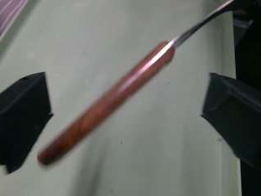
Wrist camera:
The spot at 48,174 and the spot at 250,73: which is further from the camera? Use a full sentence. Measured from the camera, the farther of the spot at 48,174 and the spot at 250,73 is the spot at 250,73.
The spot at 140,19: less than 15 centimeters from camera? no
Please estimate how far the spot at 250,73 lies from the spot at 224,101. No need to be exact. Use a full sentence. The real-world distance between the spot at 250,73 and the spot at 224,101 is approximately 18 centimeters.
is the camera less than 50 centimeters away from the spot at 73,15 yes
